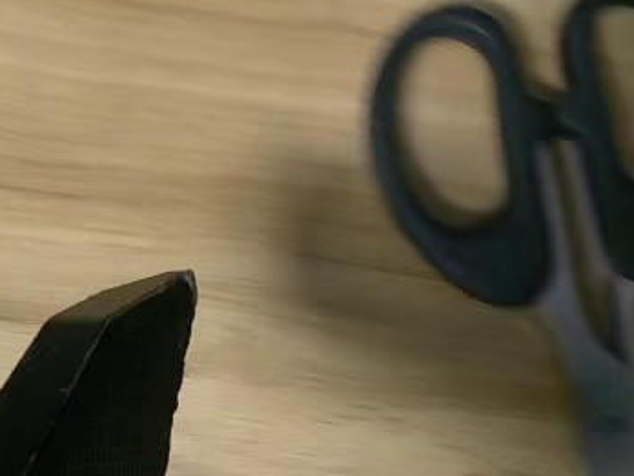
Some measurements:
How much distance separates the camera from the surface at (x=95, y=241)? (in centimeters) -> 13.3 centimeters.
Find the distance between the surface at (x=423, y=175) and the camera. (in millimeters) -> 129 millimeters.
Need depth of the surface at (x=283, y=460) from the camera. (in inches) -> 4.9 inches.
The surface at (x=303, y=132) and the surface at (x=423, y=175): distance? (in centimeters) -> 2.3 centimeters.
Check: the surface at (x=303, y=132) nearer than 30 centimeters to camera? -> Yes.
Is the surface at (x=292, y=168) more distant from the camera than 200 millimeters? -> No.
